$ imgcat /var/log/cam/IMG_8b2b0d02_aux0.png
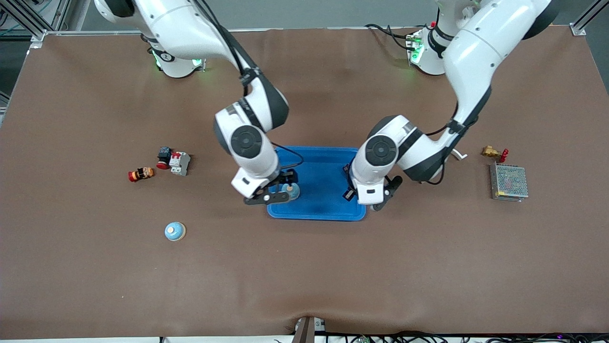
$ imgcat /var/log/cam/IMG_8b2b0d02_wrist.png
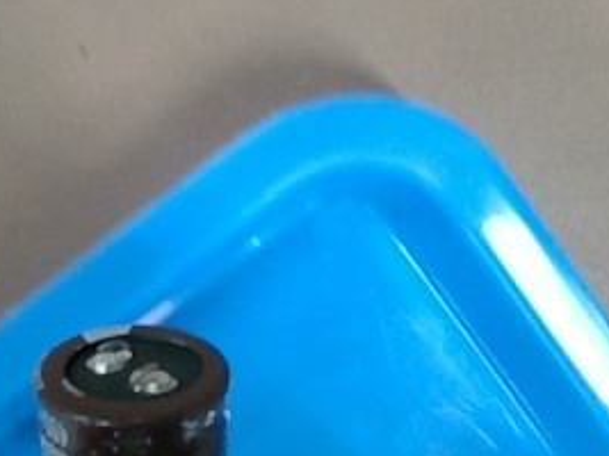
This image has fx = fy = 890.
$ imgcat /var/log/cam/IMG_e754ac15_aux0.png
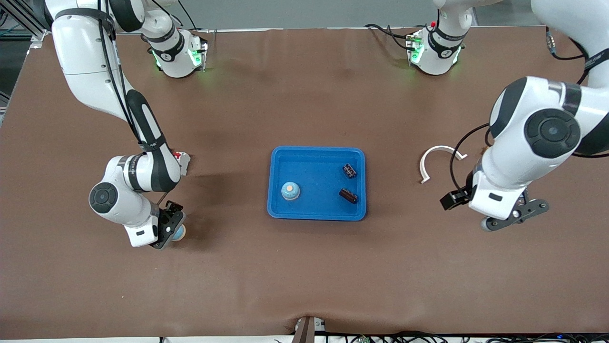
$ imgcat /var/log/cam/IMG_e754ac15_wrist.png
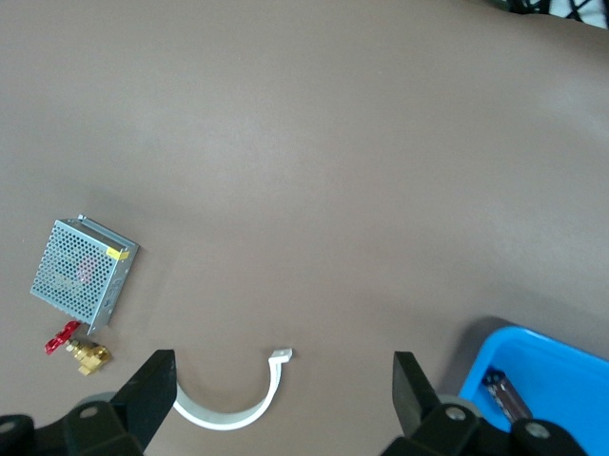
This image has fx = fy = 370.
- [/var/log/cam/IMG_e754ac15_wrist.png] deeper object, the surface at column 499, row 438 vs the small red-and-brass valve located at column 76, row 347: the small red-and-brass valve located at column 76, row 347
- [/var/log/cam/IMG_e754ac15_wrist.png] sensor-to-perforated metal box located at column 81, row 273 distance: 477 mm
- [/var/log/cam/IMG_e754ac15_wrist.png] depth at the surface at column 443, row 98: 436 mm
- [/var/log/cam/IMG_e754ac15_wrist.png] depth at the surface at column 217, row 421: 492 mm
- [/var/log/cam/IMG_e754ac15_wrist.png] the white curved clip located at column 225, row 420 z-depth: 494 mm
